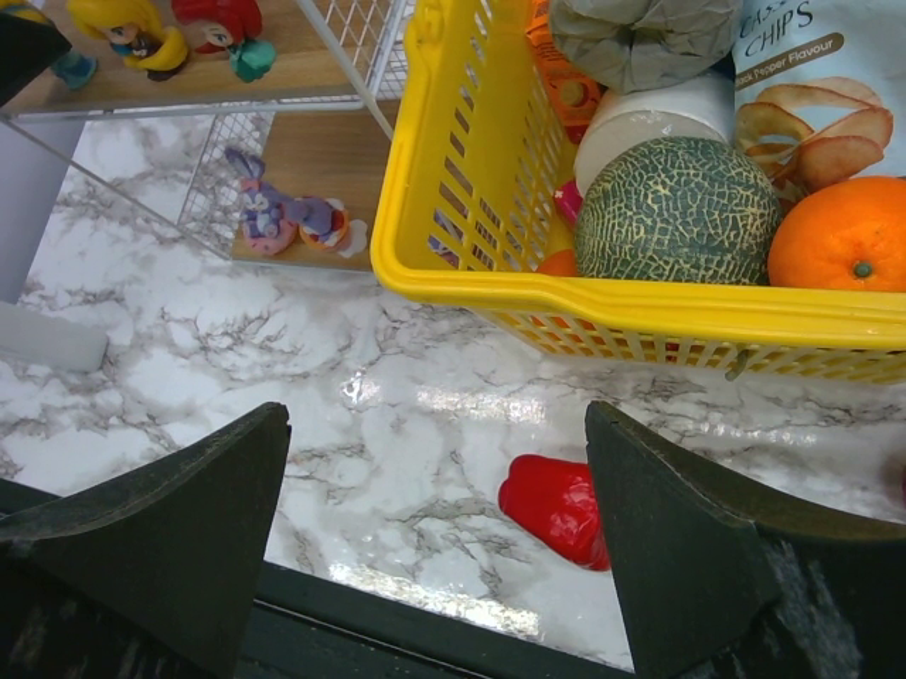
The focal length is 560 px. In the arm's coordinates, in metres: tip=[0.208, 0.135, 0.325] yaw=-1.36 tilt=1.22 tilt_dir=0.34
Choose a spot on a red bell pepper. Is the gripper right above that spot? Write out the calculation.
Red bell pepper: pixel (545, 494)
Where the gripper would land: (566, 484)
Gap right in the image: about -0.015 m
Gap up in the image: about -0.006 m
Image right, in the arm's axes = (cos(yaw), sin(yaw)) = (cos(-1.36), sin(-1.36)) = (0.209, -0.978)
Image up, in the arm's axes = (-sin(yaw), cos(yaw)) = (0.978, 0.209)
Move = gap right * image right + gap up * image up = -0.015 * (0.209, -0.978) + (-0.006) * (0.978, 0.209) = (-0.009, 0.013) m
New position = tip + move = (0.208, 0.135) + (-0.009, 0.013) = (0.199, 0.148) m
Length of the move = sqrt((-0.009)^2 + 0.013^2) = 0.016 m
Lined up (within 0.02 m)? 0.016 < 0.02, so yes
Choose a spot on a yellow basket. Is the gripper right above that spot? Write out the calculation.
Yellow basket: pixel (483, 154)
Where the gripper would land: (566, 484)
Gap right in the image: about -0.021 m
Gap up in the image: about 0.189 m
Image right, in the arm's axes = (cos(yaw), sin(yaw)) = (cos(-1.36), sin(-1.36)) = (0.209, -0.978)
Image up, in the arm's axes = (-sin(yaw), cos(yaw)) = (0.978, 0.209)
Move = gap right * image right + gap up * image up = -0.021 * (0.209, -0.978) + 0.189 * (0.978, 0.209) = (0.180, 0.060) m
New position = tip + move = (0.208, 0.135) + (0.180, 0.060) = (0.388, 0.195) m
Length of the move = sqrt(0.180^2 + 0.060^2) = 0.190 m
Lined up (within 0.02 m)? 0.190 >= 0.02, so no
